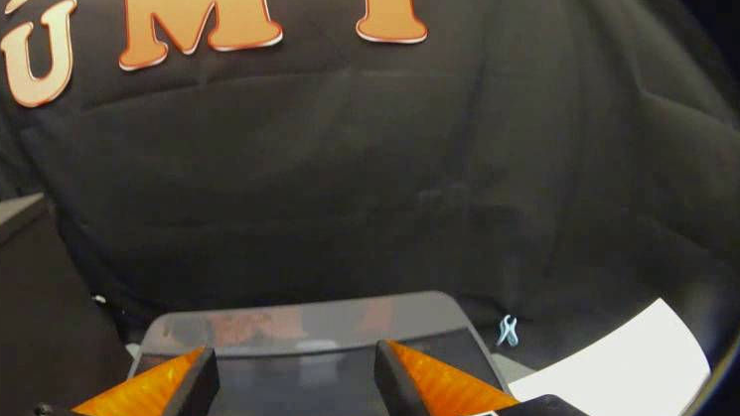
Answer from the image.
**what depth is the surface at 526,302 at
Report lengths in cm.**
About 110.5 centimetres.

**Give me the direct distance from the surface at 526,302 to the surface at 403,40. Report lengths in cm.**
About 110.9 centimetres.

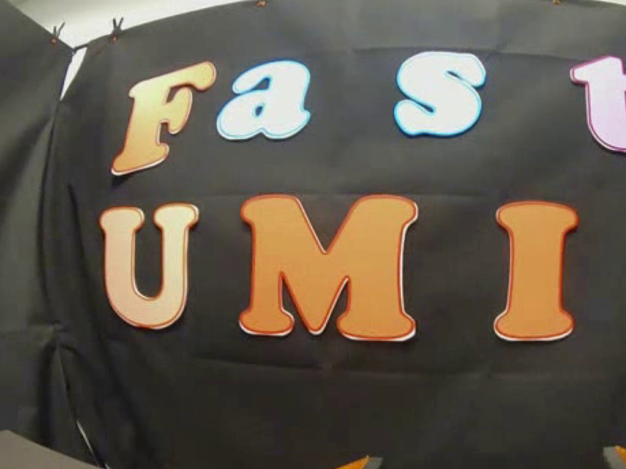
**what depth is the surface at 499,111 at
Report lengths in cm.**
About 92.9 centimetres.

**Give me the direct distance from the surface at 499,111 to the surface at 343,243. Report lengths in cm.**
About 50.4 centimetres.

